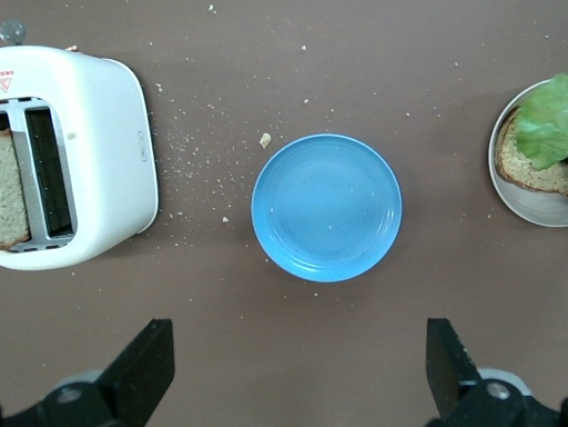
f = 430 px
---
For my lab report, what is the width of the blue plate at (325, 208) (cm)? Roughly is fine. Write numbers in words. Twenty centimetres
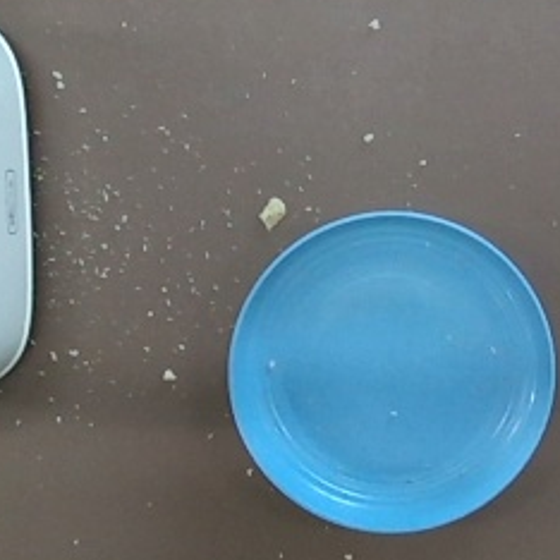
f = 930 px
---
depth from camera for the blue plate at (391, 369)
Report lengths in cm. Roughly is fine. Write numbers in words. Fifty-eight centimetres
